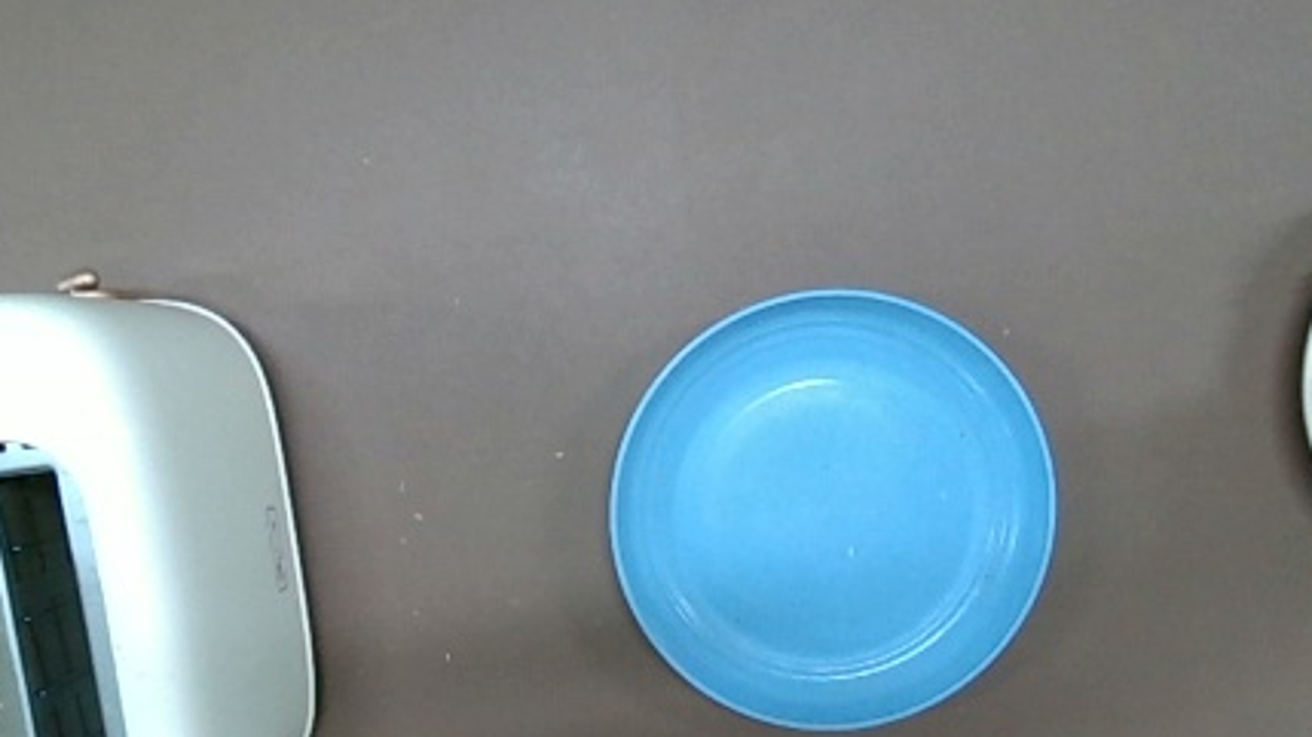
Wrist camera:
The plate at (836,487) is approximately 0.197 m in width.
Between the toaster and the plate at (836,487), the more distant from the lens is the plate.
